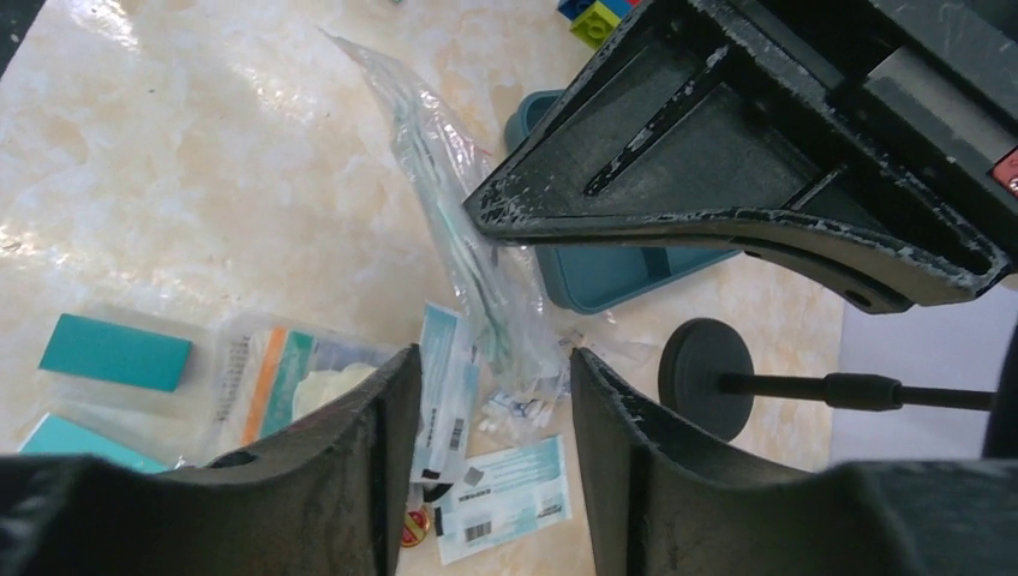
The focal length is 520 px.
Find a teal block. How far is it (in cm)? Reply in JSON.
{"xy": [100, 351], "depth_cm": 22.5}
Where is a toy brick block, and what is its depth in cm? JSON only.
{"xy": [592, 27], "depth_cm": 40.3}
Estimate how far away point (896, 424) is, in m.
0.523
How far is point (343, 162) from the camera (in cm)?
31.2
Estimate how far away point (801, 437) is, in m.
0.523
